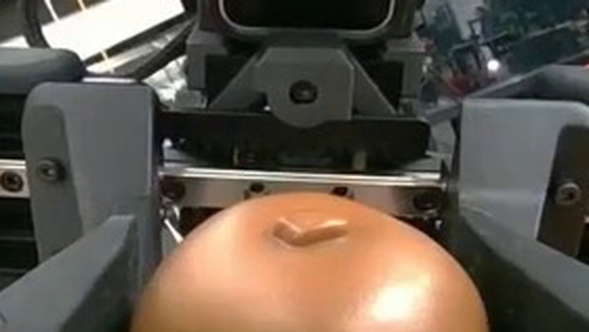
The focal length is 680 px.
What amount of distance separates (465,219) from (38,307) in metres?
0.065

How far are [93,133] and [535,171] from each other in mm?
88

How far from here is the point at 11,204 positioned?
0.156m

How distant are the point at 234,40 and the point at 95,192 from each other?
55 mm

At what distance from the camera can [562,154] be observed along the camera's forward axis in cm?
13.9

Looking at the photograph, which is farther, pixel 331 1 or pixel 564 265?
pixel 331 1

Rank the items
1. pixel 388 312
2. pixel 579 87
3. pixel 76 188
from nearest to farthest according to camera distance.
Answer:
pixel 388 312
pixel 76 188
pixel 579 87

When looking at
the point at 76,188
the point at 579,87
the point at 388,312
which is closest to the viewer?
the point at 388,312

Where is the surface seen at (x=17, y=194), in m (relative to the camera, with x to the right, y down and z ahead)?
(-0.064, 0.007, 0.152)

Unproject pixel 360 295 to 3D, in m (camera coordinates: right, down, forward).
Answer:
(0.008, 0.015, 0.081)

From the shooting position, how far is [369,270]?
0.084 metres

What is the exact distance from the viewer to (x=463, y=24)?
3768 mm

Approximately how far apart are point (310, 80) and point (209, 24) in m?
0.033

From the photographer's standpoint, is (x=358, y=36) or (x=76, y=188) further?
(x=358, y=36)

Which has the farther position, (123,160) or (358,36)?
(358,36)

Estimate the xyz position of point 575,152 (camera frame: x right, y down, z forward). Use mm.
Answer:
(55, -3, 139)

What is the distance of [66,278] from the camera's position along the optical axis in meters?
0.081

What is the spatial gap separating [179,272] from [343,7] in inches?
3.76

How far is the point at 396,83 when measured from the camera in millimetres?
166

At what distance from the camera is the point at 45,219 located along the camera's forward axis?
0.136 meters

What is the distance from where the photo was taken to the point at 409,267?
86mm

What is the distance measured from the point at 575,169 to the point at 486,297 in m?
0.053

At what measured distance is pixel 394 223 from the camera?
93 millimetres
